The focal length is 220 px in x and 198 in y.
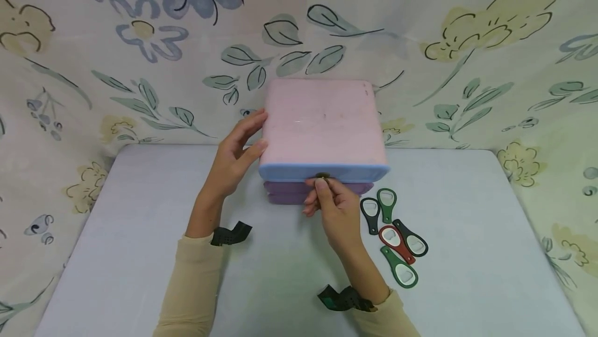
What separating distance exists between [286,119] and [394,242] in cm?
37.0

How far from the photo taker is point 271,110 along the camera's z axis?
1.197 ft

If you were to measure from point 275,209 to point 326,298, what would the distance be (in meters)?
0.228

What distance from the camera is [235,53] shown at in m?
0.325

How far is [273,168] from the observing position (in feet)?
1.081

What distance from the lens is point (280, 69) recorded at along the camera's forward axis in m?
0.370

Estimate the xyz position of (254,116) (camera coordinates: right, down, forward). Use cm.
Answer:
(-7.2, -9.1, 34.7)

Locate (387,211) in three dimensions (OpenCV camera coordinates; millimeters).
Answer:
(203, 111, 507)

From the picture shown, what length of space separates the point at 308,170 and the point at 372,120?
0.453 feet

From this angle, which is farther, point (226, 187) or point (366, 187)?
point (366, 187)

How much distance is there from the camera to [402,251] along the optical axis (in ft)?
1.529

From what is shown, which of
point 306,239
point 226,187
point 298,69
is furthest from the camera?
point 306,239

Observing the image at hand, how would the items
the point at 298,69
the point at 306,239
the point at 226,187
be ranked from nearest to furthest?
the point at 226,187
the point at 298,69
the point at 306,239

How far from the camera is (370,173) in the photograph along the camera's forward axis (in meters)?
0.340

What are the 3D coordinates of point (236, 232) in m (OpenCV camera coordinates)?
(-0.105, 0.118, 0.364)

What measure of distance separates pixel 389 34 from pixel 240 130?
267 mm

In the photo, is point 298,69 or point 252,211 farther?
point 252,211

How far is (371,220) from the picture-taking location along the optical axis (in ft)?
1.625

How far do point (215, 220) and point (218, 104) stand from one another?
245 millimetres

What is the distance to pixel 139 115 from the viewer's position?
458mm

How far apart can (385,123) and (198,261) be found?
45.5 centimetres

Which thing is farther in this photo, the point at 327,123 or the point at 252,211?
the point at 252,211

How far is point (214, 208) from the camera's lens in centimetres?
34.7
